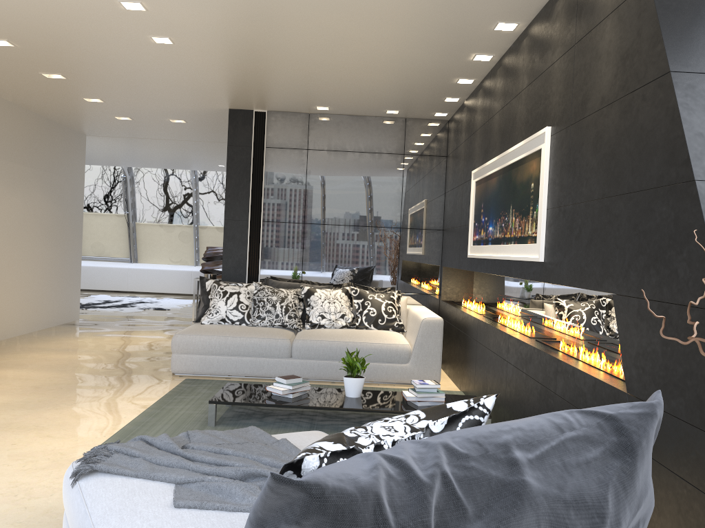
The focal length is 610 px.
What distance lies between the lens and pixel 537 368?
3661 mm

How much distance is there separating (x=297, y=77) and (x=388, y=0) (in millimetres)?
2000

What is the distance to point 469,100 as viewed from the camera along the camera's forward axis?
6060 mm

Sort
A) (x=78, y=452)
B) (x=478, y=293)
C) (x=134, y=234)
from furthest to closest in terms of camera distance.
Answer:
(x=134, y=234) → (x=478, y=293) → (x=78, y=452)

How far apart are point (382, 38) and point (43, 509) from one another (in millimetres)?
3729

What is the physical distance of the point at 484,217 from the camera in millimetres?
5178

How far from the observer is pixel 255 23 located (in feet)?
14.4

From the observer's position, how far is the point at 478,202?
17.9 feet

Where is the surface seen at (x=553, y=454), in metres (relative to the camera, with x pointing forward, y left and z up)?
(1.22, -0.40, -0.38)

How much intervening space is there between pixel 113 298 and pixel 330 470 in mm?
13254

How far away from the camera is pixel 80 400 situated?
4.86m

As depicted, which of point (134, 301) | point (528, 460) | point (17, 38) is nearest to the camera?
point (528, 460)

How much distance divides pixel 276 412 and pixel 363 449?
11.7ft

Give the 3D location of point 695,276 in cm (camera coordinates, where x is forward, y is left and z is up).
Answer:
(208, -117, -4)

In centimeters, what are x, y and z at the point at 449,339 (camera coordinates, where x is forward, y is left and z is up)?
(652, -104, -81)

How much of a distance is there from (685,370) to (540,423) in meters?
1.11

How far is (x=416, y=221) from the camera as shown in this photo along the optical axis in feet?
23.9

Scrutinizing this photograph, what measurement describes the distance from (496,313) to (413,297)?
1.56 meters

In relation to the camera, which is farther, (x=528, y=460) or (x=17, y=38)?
(x=17, y=38)

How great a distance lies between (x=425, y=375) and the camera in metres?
5.91

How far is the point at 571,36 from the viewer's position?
3361mm

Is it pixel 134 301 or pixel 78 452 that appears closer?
pixel 78 452
